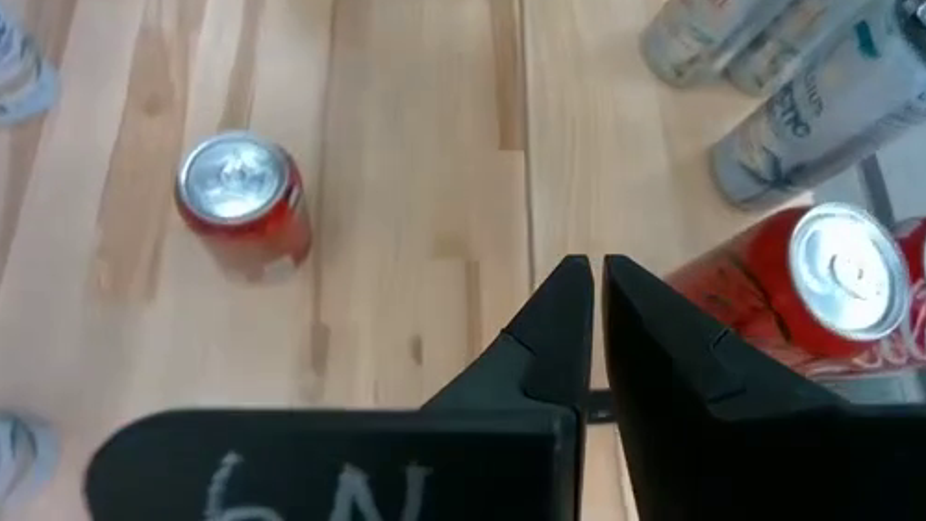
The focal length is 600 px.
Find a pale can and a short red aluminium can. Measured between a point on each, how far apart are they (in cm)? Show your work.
Pale can: pixel (913, 58), depth: about 24.8 cm
Short red aluminium can: pixel (802, 282), depth: about 22.6 cm
Difference across the image: about 10.5 cm
Depth difference = 24.8 - 22.6 = 2.2 cm
Total distance = sqrt(difference across the image^2 + depth difference^2) = sqrt(10.5^2 + 2.2^2) = 10.7 cm
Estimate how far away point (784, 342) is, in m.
0.24
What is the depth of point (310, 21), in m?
0.51
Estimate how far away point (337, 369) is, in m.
0.41
